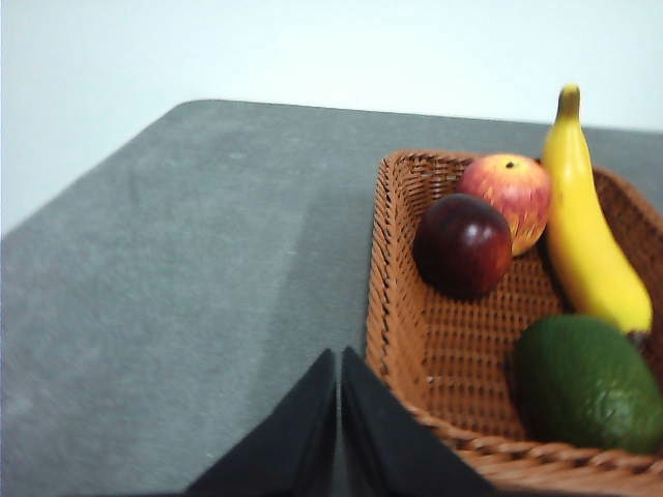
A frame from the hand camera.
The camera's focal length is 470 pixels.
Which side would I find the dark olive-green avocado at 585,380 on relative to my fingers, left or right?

Right.

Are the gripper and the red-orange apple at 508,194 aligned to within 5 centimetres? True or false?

False.

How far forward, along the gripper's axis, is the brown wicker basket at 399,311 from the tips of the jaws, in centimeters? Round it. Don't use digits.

Ten centimetres.

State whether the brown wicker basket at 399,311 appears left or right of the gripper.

Right.

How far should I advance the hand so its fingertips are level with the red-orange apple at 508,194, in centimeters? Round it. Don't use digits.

Twenty-one centimetres.

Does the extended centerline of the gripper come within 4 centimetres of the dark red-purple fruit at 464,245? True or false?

False.

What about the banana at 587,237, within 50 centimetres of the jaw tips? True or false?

True.

